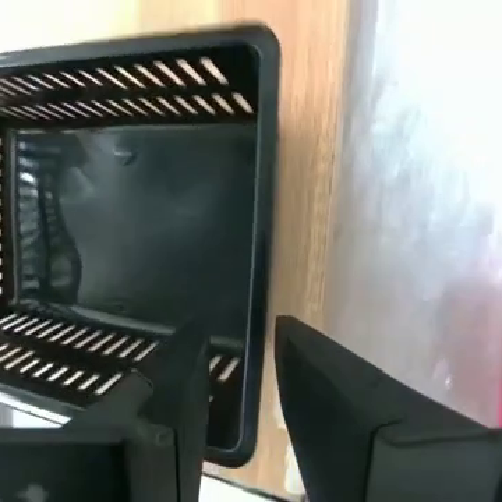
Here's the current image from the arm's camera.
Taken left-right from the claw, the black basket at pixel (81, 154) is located 6 centimeters left.
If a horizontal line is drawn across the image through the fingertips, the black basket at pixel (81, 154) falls above it.
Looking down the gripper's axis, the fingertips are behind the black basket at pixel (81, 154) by 11 centimeters.
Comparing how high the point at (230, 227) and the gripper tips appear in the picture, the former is higher.
